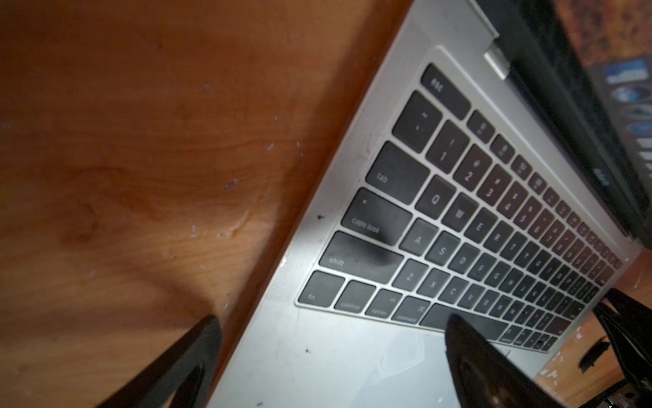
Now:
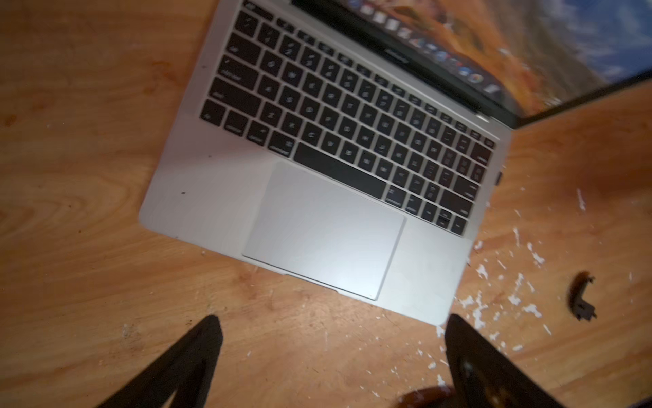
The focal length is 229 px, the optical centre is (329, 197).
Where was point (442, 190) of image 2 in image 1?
[554, 317]
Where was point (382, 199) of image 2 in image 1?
[497, 340]
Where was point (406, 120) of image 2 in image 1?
[562, 253]
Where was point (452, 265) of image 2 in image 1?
hidden
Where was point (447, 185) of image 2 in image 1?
[560, 311]
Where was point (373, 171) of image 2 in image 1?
[498, 319]
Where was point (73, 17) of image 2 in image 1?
out of view
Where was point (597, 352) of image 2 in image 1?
[579, 387]
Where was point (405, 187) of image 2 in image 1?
[524, 323]
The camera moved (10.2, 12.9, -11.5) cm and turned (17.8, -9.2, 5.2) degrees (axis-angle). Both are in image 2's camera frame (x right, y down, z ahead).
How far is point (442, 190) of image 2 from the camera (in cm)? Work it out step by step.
Match in image 1: (554, 317)
Lens distortion: small, but non-square pixels can throw off triangulation
Depth ≈ 23.7 cm
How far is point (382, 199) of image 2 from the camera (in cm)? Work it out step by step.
Match in image 1: (497, 340)
Lens distortion: small, but non-square pixels can throw off triangulation
Depth ≈ 22.4 cm
